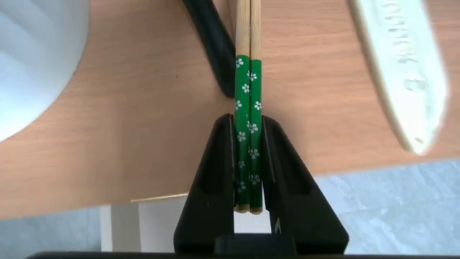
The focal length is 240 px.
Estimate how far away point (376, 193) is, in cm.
90.0
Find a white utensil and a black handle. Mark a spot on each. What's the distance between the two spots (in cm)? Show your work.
White utensil: pixel (402, 72), depth: about 17.7 cm
Black handle: pixel (208, 43), depth: about 16.1 cm
Difference across the image: about 14.8 cm
Depth difference = 17.7 - 16.1 = 1.6 cm
Straight-line distance = sqrt(difference across the image^2 + depth difference^2) = sqrt(14.8^2 + 1.6^2) = 14.9 cm
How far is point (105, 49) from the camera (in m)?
0.18
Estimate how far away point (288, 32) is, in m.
0.18
